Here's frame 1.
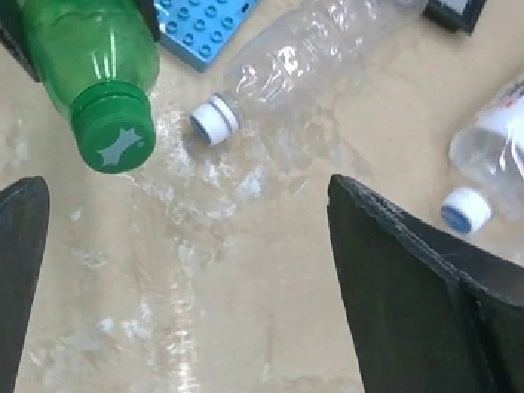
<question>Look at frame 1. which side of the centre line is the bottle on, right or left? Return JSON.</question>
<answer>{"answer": "left"}</answer>
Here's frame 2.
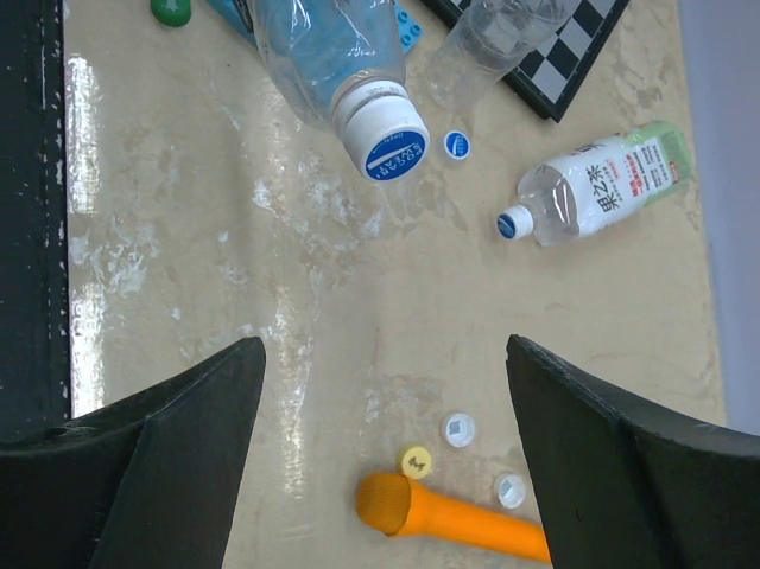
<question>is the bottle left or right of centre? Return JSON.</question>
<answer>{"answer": "right"}</answer>
